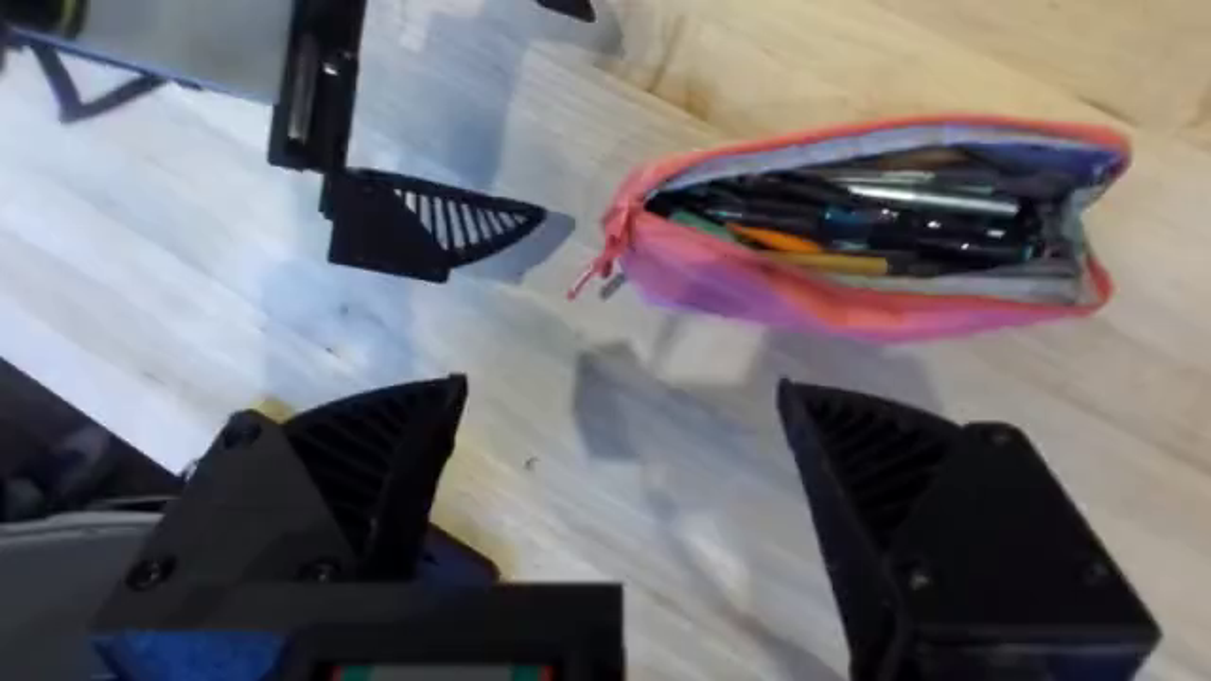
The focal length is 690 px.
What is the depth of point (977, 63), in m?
0.350
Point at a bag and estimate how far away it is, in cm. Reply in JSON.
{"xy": [701, 273], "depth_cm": 31.1}
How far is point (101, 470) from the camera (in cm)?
47.1
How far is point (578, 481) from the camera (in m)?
0.407
